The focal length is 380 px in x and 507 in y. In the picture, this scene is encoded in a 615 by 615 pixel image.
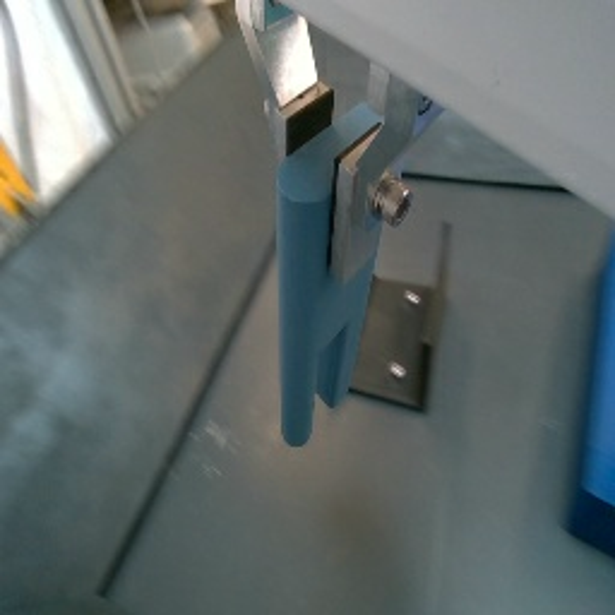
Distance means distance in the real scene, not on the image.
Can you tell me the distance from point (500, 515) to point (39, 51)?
1.975ft

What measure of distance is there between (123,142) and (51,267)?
145 millimetres

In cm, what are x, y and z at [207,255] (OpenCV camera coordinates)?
(-11.2, -4.9, 45.5)

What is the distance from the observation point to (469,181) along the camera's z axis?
516 millimetres

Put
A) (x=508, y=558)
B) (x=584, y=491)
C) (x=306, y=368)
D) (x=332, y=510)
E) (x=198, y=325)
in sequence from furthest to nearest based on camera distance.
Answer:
1. (x=198, y=325)
2. (x=332, y=510)
3. (x=508, y=558)
4. (x=584, y=491)
5. (x=306, y=368)

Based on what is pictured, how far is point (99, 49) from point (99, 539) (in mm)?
442

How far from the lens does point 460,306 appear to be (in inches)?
16.03

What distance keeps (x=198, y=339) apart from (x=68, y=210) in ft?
0.543

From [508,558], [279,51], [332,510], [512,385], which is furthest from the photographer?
[512,385]

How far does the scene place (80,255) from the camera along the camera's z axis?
378 millimetres

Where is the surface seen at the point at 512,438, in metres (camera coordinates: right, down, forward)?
(0.183, 0.083, 0.321)

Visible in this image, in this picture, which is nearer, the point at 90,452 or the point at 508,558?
the point at 508,558

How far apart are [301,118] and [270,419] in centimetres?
28.4

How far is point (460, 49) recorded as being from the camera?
0.220 feet

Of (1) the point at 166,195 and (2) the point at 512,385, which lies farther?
(1) the point at 166,195

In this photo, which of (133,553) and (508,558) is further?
(133,553)

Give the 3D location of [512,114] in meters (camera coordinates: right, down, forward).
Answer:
(0.037, -0.026, 0.065)

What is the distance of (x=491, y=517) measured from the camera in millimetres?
291

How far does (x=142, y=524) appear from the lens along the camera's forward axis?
1.125ft

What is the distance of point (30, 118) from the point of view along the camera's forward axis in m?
0.477

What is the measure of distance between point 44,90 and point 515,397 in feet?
1.940

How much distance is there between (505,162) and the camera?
1.619 ft

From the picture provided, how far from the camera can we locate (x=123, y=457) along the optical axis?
346mm
